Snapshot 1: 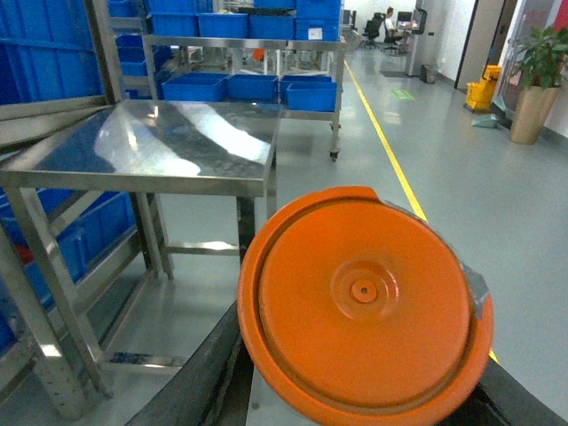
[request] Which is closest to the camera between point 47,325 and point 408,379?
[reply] point 408,379
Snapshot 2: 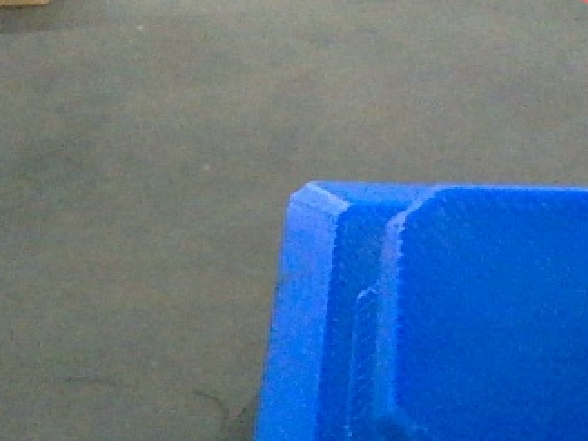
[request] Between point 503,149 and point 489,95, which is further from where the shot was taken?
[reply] point 489,95
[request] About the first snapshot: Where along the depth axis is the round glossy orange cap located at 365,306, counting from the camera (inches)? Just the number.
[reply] 2.6
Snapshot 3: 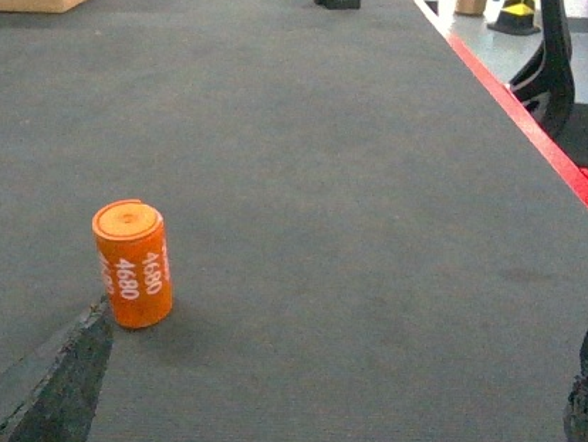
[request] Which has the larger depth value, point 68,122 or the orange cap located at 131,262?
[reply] point 68,122
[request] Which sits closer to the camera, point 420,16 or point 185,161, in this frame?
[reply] point 185,161
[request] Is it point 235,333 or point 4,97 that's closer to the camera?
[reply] point 235,333
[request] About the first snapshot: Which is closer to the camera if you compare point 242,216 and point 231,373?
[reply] point 231,373
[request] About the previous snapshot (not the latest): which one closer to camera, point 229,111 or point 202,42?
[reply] point 229,111
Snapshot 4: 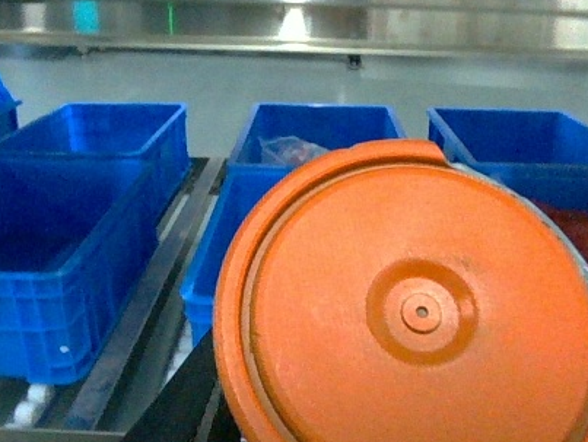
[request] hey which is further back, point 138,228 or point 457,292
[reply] point 138,228
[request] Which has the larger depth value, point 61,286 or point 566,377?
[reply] point 61,286
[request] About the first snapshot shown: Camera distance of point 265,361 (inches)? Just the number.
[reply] 2.5
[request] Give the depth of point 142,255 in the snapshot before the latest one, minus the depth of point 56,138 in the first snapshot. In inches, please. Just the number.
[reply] -18.8
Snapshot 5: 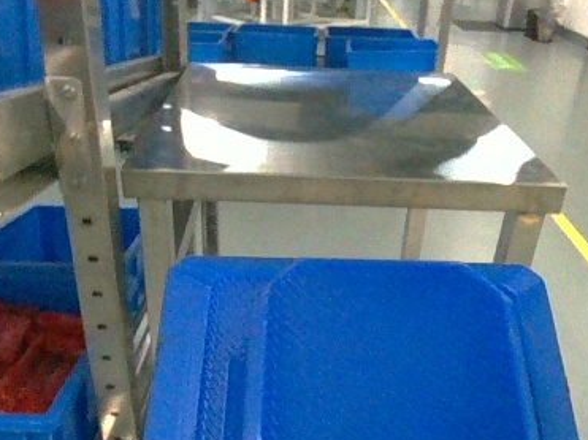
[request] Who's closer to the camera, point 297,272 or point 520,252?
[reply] point 297,272
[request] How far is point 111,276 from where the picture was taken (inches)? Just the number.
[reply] 30.2
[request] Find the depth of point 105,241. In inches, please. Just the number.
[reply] 29.4
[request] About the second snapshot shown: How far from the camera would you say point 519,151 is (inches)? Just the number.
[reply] 25.3
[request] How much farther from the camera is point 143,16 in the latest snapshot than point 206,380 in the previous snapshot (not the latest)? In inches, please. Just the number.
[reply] 46.4
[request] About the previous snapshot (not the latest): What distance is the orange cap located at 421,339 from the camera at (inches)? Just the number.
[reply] 2.6
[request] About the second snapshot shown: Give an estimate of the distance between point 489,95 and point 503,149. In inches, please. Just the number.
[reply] 5.3
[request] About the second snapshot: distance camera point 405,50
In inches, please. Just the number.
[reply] 34.9
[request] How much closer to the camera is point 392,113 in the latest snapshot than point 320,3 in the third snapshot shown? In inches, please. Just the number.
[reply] 7.5
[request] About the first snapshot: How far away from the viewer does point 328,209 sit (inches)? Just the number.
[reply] 2.7
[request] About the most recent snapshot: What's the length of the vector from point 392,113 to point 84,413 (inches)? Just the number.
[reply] 26.1
